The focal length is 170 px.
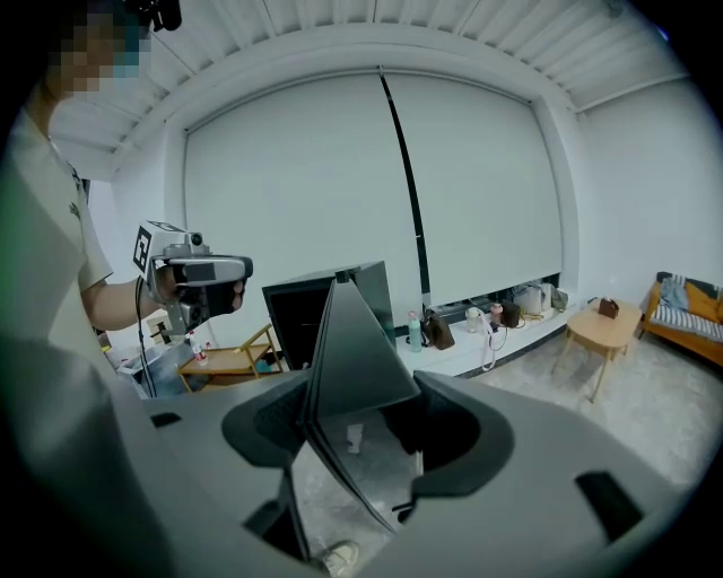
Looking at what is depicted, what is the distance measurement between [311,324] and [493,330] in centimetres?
128.5

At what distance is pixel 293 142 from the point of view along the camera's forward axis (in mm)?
927

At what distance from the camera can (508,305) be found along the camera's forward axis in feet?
3.580

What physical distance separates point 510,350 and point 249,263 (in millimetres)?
1740

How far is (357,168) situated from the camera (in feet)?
3.312

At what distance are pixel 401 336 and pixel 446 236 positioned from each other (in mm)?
830

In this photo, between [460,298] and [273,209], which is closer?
[273,209]

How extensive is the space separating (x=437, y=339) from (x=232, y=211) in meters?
1.730

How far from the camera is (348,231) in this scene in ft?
3.605

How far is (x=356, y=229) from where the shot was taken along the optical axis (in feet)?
3.608

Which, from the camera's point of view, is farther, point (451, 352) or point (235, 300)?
point (451, 352)

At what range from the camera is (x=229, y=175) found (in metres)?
0.930

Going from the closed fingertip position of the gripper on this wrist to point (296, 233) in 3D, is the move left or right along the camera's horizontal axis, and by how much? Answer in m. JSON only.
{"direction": "left", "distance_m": 0.449}

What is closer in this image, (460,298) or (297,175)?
(297,175)

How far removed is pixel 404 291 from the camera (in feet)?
4.011

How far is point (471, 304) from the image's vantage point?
1.539m

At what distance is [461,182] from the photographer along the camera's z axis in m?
1.046

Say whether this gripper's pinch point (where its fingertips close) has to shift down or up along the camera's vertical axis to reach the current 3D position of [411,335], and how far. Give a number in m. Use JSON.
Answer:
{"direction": "down", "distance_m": 0.272}

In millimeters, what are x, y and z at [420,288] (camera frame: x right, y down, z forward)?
(418, 2, 1227)

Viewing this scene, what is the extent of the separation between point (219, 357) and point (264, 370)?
0.374 meters

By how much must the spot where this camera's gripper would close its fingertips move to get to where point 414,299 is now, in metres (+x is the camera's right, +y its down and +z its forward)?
(0.377, 0.033, 1.136)

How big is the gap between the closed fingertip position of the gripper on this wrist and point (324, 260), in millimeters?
1081

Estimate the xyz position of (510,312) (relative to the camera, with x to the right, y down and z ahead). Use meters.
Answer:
(1.118, 0.184, 1.069)

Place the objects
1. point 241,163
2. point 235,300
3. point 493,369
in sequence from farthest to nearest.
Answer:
point 493,369 > point 241,163 > point 235,300

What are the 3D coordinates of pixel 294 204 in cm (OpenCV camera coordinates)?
(-47.1, -56.0, 103.0)

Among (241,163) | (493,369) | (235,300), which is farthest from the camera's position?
(493,369)

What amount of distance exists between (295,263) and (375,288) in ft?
2.434
